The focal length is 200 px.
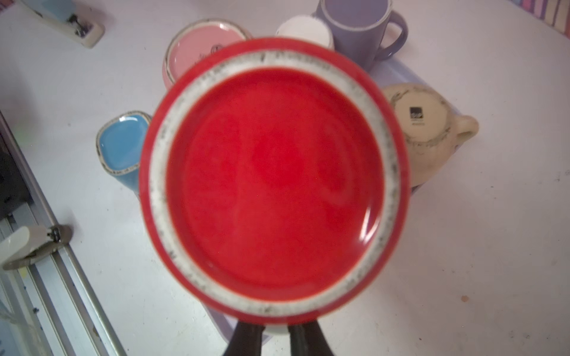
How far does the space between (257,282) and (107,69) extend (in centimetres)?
41.2

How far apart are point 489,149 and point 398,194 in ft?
1.048

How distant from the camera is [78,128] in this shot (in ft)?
0.963

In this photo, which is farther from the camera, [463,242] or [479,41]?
[479,41]

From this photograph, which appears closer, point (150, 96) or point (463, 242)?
point (463, 242)

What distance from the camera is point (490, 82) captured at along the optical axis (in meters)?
0.279

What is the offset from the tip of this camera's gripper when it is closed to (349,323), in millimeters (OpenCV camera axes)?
(85, 100, 124)

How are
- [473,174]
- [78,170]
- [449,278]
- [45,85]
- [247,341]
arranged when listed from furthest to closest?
[45,85] > [78,170] > [473,174] > [449,278] > [247,341]

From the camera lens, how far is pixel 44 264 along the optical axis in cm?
24.9

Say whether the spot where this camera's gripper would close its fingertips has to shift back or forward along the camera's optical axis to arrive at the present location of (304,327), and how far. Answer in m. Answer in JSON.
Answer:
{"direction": "back", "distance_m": 0.030}

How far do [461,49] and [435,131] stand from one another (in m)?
0.233

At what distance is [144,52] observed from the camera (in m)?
0.321

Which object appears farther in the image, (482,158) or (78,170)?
(78,170)

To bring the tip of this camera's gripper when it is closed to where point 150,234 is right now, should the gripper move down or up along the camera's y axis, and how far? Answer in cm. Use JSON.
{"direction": "up", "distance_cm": 3.6}

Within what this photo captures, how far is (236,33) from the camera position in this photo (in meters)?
0.171

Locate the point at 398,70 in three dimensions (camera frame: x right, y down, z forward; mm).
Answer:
(179, -142, 284)

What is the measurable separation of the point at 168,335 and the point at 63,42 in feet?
1.504

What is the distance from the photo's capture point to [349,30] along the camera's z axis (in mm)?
203

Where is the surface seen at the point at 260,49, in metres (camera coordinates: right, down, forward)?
(-0.003, -0.030, 0.051)

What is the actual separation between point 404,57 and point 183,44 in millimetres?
304

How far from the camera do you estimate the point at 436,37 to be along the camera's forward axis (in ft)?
0.988

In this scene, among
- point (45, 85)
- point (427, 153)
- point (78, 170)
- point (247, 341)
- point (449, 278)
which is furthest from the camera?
point (45, 85)

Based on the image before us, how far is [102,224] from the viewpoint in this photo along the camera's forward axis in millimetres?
258

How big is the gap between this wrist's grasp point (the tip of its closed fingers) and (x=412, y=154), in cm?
15.8

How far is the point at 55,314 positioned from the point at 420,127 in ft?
1.424

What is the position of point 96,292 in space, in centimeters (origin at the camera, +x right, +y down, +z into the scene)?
(-21.2, 12.9, 23.9)

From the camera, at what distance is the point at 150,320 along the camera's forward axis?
0.751 feet
